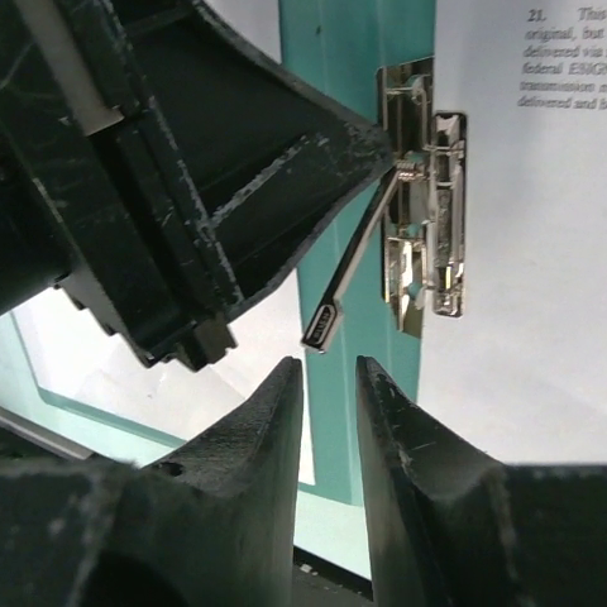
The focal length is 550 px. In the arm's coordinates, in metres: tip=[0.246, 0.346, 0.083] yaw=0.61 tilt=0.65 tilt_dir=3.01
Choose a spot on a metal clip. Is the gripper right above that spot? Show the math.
Metal clip: at (420, 240)
Where the gripper would land: (412, 285)
Gap right in the image: about 0.003 m
Gap up in the image: about 0.018 m
Image right, in the arm's axes = (cos(yaw), sin(yaw)) = (cos(0.61), sin(0.61)) = (0.820, 0.573)
Image up, in the arm's axes = (-sin(yaw), cos(yaw)) = (-0.573, 0.820)
Move = gap right * image right + gap up * image up = 0.003 * (0.820, 0.573) + 0.018 * (-0.573, 0.820) = (-0.008, 0.016) m
Goal = tip + move = (0.246, 0.346) + (-0.008, 0.016) = (0.238, 0.362) m
Length of the move = sqrt((-0.008)^2 + 0.016^2) = 0.018 m
Lined up (within 0.02 m)? 0.018 < 0.02, so yes
